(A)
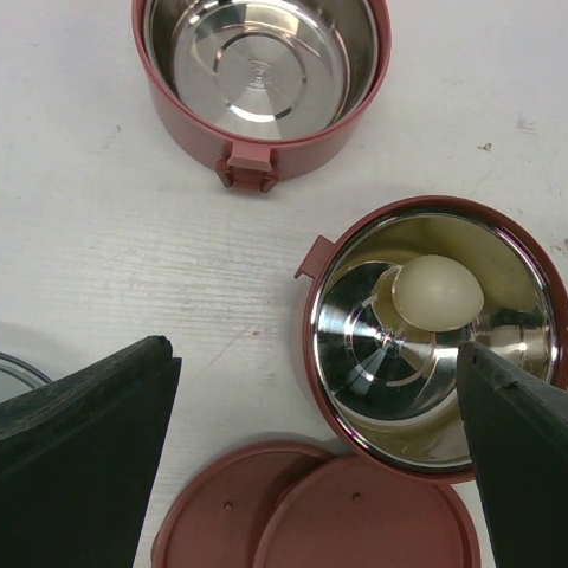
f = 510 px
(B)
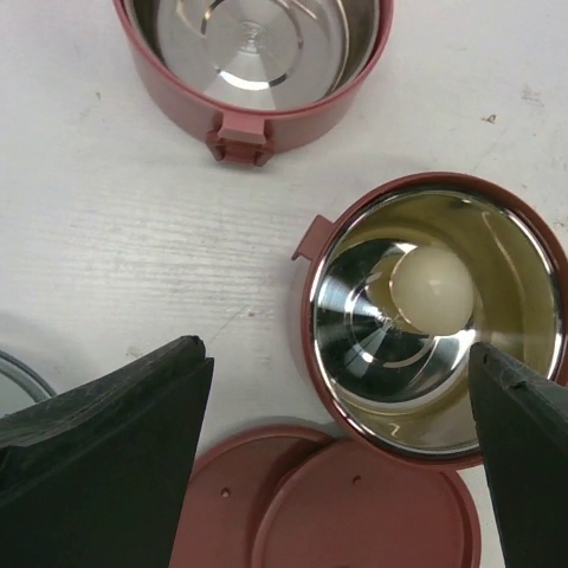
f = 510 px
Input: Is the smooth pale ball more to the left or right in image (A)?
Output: right
